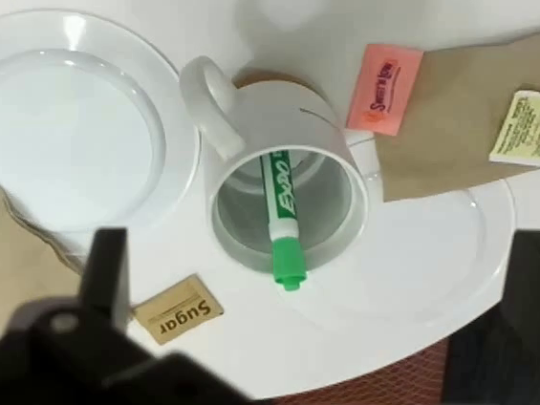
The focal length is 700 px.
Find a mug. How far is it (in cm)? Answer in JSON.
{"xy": [265, 117], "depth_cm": 38.6}
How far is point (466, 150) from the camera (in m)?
0.490
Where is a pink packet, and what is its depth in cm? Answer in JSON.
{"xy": [392, 62], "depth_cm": 45.5}
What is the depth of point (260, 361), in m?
0.592
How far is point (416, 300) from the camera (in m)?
0.557
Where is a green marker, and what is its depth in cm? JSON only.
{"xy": [277, 170], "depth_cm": 41.4}
